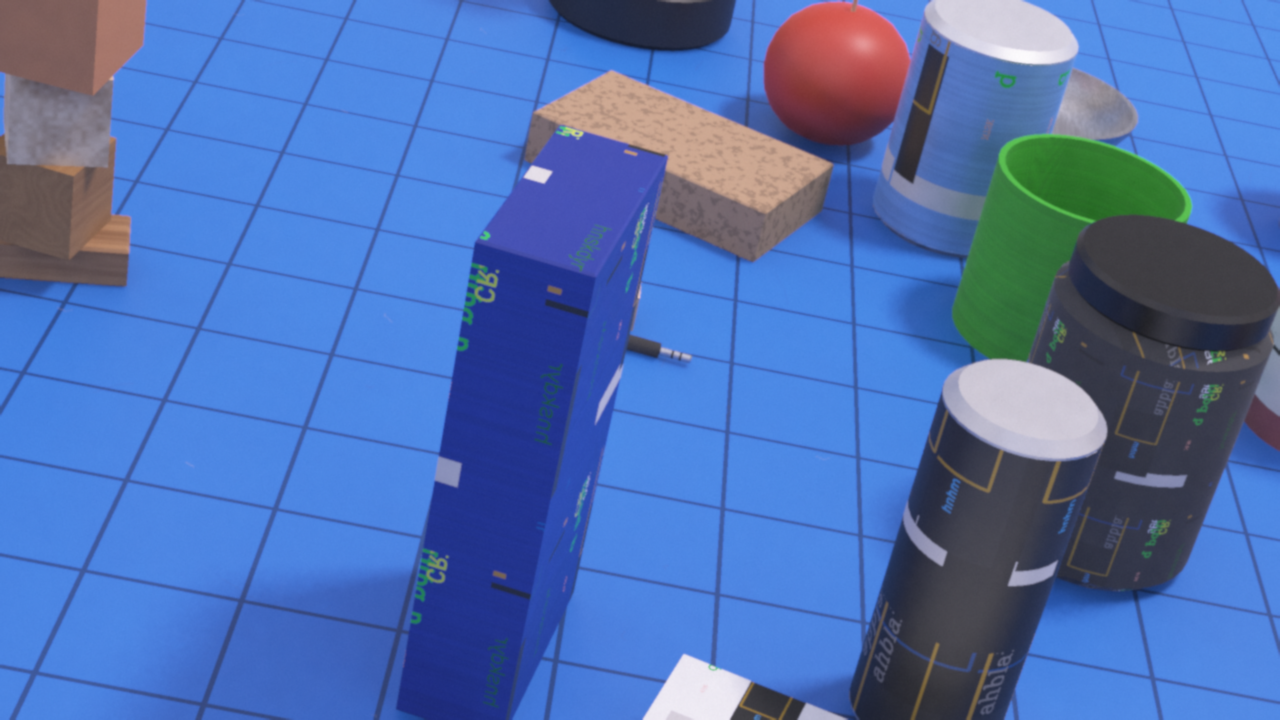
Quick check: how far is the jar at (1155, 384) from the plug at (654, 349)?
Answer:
around 0.224 metres
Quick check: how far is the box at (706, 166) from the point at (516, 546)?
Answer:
around 0.396 metres
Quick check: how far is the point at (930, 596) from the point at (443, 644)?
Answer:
around 0.156 metres
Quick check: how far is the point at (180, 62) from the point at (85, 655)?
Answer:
around 0.446 metres
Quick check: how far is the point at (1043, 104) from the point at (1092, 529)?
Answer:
around 0.267 metres
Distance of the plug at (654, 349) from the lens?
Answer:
around 0.923 metres
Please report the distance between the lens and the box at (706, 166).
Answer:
around 1.028 metres
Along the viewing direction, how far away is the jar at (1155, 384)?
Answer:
around 0.789 metres
